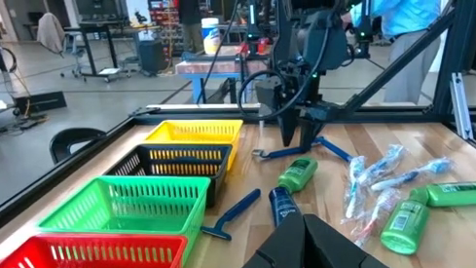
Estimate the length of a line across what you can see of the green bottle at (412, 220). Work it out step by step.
Physical size ≈ 3.5 cm
Endpoints: (393, 214), (424, 225)
Size in pixels = √((424 − 393)² + (225 − 214)²) = 33 px
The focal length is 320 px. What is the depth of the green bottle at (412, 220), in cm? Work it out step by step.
Depth = focal length × physical size / size in pixels = 320 × 3.5 / 33 = 33.9 cm
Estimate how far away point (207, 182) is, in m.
0.39
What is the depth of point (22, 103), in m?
3.94
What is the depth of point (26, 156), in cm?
289.7
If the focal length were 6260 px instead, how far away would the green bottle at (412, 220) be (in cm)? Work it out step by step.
Depth = focal length × physical size / size in pixels = 6260 × 3.5 / 33 = 663.9 cm
